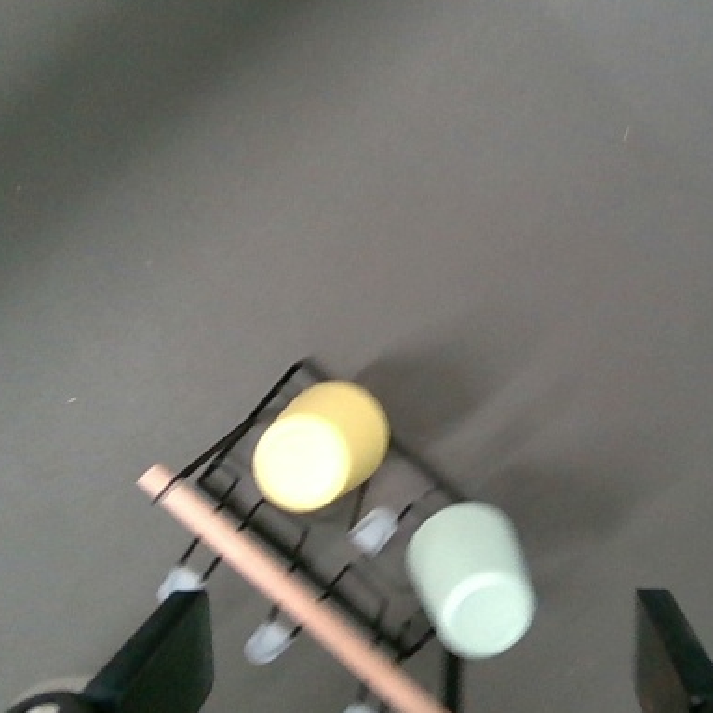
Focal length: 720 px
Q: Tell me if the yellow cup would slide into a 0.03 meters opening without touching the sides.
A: No
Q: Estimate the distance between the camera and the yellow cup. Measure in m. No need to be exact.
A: Looks like 0.41 meters.
